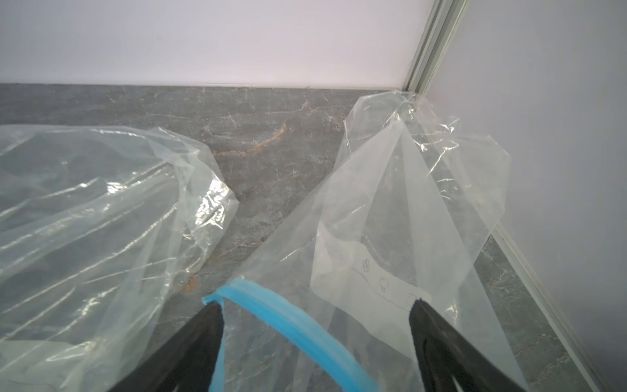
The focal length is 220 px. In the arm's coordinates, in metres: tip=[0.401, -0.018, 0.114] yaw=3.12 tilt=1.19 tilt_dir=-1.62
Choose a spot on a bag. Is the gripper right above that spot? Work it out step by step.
Bag: pixel (379, 242)
Spot straight below the gripper: (307, 351)
Gap right in the image ≈ 0.071 m
Gap up in the image ≈ 0.088 m
Image right, in the arm's axes = (cos(yaw), sin(yaw)) = (cos(3.12), sin(3.12)) = (-1.000, 0.022)
Image up, in the arm's axes = (-sin(yaw), cos(yaw)) = (-0.022, -1.000)
Move = gap right · image right + gap up · image up = 0.071 · (-1.000, 0.022) + 0.088 · (-0.022, -1.000) = (-0.073, -0.086) m
New position = tip + move = (0.401, -0.018) + (-0.073, -0.086) = (0.328, -0.104) m
Distance to move = √((-0.073)² + (-0.086)²) = 0.113 m
Lined up (within 0.02 m)? 0.113 ≥ 0.02, so no
